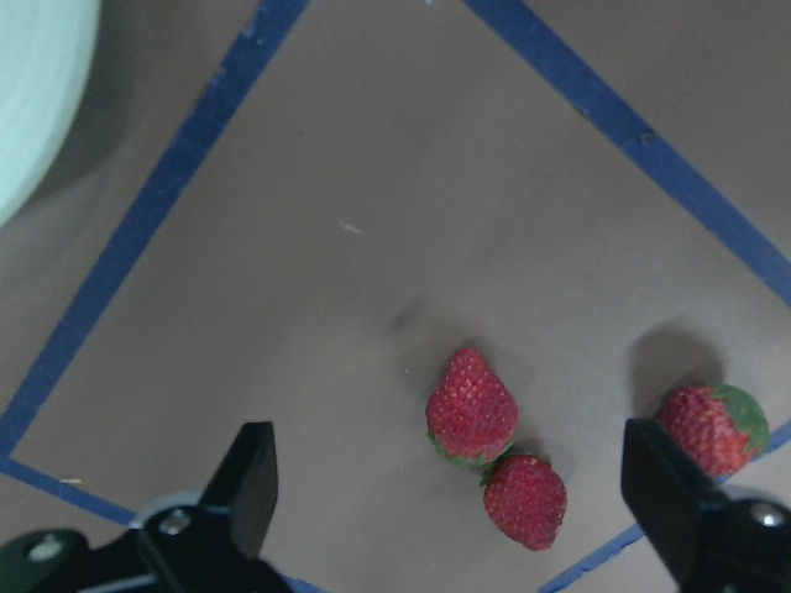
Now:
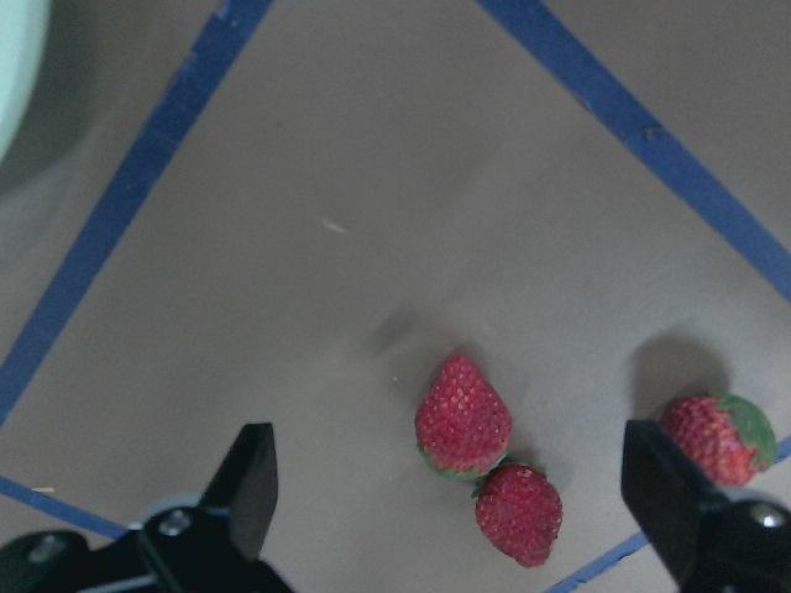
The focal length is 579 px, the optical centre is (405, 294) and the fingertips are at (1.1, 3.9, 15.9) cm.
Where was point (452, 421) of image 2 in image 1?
[461, 410]
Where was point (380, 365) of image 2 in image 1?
[392, 358]
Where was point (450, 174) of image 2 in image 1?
[458, 178]
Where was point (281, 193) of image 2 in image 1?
[300, 197]
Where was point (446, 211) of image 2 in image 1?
[455, 213]
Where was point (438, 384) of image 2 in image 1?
[447, 375]
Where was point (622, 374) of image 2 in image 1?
[622, 366]
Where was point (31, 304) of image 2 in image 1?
[65, 302]
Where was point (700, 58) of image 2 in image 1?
[689, 70]
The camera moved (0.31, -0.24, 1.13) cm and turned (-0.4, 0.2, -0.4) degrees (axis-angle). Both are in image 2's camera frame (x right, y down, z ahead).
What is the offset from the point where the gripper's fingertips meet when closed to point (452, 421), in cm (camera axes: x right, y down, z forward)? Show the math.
Match in image 1: (461, 410)
Lens distortion: small
With the camera's turn undone = (461, 410) rotated by (0.4, -0.2, 0.4) degrees = (458, 406)
Disparity in y = 406 − 421 = -15 px
Pixels from centre = 406 − 294 = 112 px
Depth = (focal length × move down − pixels from centre × move ahead) ÷ disparity = (579 × (-0.24) − 112 × 1.13) ÷ (-15) = (-138.96 − 126.56) ÷ (-15) = -265.52 ÷ (-15) = 17.7 cm
Right of the camera = (x − centre x) × depth ÷ focal length = (452 − 405) × 17.7 ÷ 579 = 1.4 cm
Down from the camera = (y − centre y) × depth ÷ focal length = (421 − 294) × 17.7 ÷ 579 = 3.9 cm
Offset = (right, down, depth) − fingertips = (1.4, 3.9, 17.7) − (1.1, 3.9, 15.9) = (0.3, 0.0, 1.8) cm
Is that point where the fingertips would close? no
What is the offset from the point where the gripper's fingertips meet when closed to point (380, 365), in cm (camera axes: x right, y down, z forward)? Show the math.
Match in image 1: (392, 358)
Lens distortion: small
With the camera's turn undone = (392, 358) rotated by (0.4, -0.2, 0.4) degrees = (390, 354)
Disparity in y = 354 − 365 = -11 px
Pixels from centre = 354 − 294 = 60 px
Depth = (focal length × move down − pixels from centre × move ahead) ÷ disparity = (579 × (-0.24) − 60 × 1.13) ÷ (-11) = (-138.96 − 67.8) ÷ (-11) = -206.76 ÷ (-11) = 18.8 cm
Right of the camera = (x − centre x) × depth ÷ focal length = (380 − 405) × 18.8 ÷ 579 = -0.8 cm
Down from the camera = (y − centre y) × depth ÷ focal length = (365 − 294) × 18.8 ÷ 579 = 2.3 cm
Offset = (right, down, depth) − fingertips = (-0.8, 2.3, 18.8) − (1.1, 3.9, 15.9) = (-1.9, -1.6, 2.9) cm
Is that point where the fingertips would close? no
